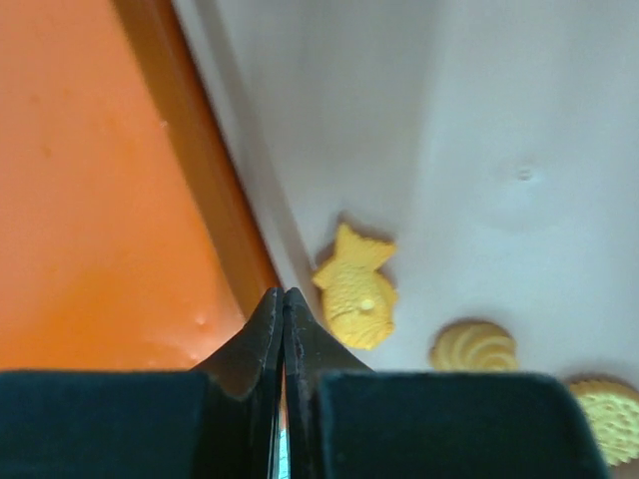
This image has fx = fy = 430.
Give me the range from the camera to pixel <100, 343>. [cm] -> It's roughly 17.8 centimeters from the lens.
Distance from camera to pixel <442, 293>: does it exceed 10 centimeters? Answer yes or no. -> yes
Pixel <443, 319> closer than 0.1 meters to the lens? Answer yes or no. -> no
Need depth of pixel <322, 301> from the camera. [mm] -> About 209 millimeters.
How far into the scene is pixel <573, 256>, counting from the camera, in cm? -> Estimated at 20.2 centimeters.
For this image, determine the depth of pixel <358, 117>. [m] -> That's 0.193 meters.
